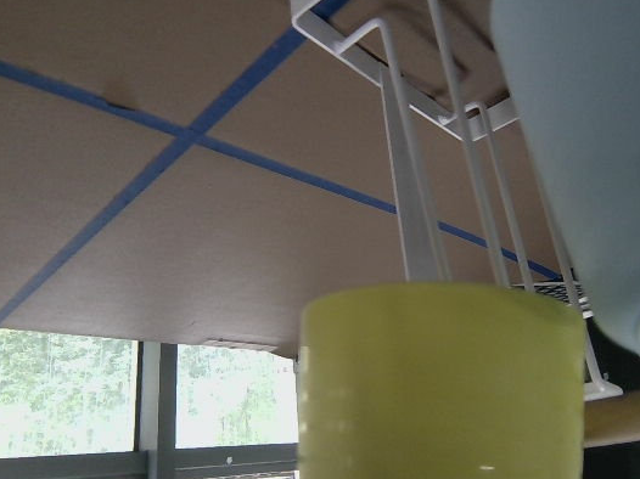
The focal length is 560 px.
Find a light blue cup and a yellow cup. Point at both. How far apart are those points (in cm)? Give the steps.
Light blue cup: at (636, 65), depth ≈ 9.0 cm
Yellow cup: at (442, 395), depth ≈ 10.3 cm
Gap across the image ≈ 6.3 cm
Depth gap = 10.3 - 9.0 = 1.3 cm
Distance = √(gap across the image² + depth gap²) = √(6.3² + 1.3²) = 6.4 cm
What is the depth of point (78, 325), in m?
0.570
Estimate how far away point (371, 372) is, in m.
0.107
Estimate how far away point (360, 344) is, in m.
0.109
